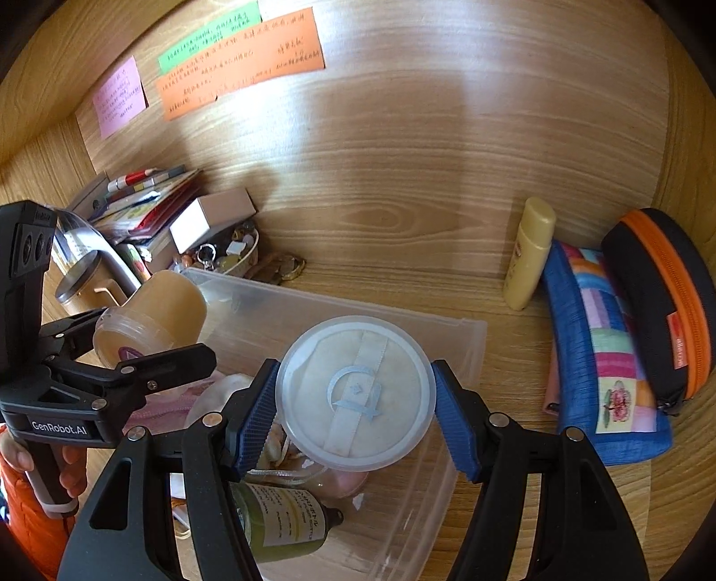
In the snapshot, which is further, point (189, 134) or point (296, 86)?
point (189, 134)

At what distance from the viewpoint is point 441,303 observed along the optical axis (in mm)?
257

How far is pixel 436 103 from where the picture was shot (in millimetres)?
171

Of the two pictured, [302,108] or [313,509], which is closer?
[313,509]

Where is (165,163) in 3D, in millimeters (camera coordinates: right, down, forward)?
(-249, -178, 273)

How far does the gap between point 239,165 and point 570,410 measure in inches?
14.13

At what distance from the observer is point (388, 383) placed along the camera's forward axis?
0.104m

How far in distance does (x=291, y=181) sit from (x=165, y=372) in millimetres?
220

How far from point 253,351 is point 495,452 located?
0.228 meters

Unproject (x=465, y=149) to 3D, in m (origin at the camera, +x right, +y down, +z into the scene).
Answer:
(0.093, -0.122, 0.192)

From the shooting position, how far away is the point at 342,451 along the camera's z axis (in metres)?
0.092

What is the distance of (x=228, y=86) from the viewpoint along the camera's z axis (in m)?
0.190

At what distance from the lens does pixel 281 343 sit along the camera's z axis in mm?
246

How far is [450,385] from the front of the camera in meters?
0.094

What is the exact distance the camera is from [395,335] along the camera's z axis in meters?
0.112

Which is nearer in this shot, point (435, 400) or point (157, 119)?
point (435, 400)

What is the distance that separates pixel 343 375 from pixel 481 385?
13.9 centimetres

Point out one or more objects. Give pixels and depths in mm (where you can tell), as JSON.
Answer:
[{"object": "clear plastic bin", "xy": [466, 340]}, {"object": "round puff case", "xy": [356, 393], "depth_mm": 103}]
